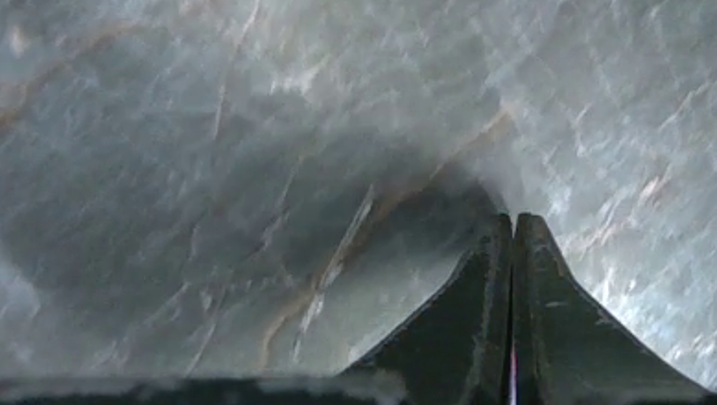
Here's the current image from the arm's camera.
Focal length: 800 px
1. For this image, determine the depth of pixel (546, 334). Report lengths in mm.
about 89 mm
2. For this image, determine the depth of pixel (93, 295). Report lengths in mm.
about 126 mm
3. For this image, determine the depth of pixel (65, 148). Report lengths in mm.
about 117 mm
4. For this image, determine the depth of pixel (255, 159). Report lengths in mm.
about 128 mm
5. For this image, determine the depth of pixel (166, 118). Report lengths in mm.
about 121 mm
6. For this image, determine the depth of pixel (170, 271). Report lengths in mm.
about 129 mm
